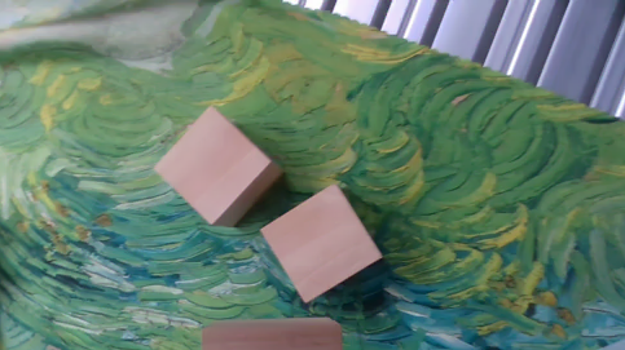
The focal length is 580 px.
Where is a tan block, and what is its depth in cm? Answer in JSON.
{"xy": [216, 168], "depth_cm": 39.8}
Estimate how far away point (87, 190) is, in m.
0.47
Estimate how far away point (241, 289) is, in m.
0.45
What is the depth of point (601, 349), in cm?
40.4
